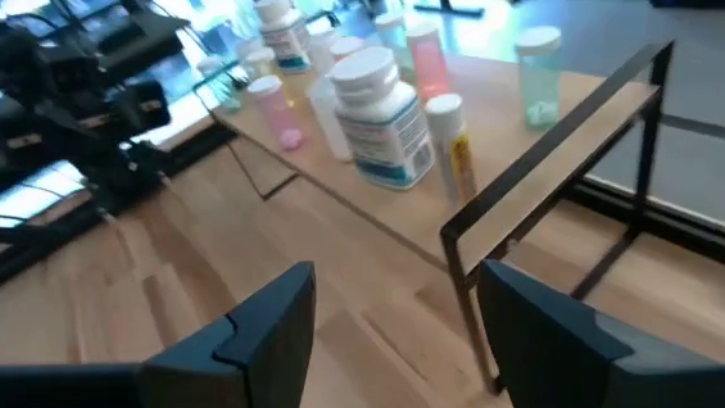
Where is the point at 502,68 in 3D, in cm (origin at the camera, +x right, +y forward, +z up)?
(12.2, 36.1, 11.8)

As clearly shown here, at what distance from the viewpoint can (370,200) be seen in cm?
28.4

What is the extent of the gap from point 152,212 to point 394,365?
0.497 meters

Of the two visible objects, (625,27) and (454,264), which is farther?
(625,27)

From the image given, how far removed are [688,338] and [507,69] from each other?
0.816 ft

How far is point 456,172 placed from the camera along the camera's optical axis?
0.732ft

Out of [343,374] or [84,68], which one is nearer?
[343,374]

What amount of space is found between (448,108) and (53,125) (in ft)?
1.523

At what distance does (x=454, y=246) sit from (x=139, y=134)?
17.71 inches

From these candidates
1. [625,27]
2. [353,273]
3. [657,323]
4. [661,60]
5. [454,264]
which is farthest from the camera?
[625,27]

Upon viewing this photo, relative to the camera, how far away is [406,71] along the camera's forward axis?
0.398 metres

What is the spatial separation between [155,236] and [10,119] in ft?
0.759

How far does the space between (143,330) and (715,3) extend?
9.903ft

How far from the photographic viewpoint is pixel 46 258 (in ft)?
2.160

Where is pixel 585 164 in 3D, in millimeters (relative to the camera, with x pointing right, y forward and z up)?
(135, 250, 24)

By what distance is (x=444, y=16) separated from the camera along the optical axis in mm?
3255

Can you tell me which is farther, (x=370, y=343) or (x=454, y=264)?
(x=370, y=343)

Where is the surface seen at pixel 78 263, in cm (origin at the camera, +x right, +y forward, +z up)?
(-42.7, 62.0, -9.0)

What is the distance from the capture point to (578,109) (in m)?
0.232

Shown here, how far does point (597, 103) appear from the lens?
233mm

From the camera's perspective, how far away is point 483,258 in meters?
0.220

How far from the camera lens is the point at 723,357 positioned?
0.283 m

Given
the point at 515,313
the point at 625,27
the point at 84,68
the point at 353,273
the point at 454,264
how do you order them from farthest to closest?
the point at 625,27 > the point at 84,68 > the point at 353,273 > the point at 454,264 > the point at 515,313
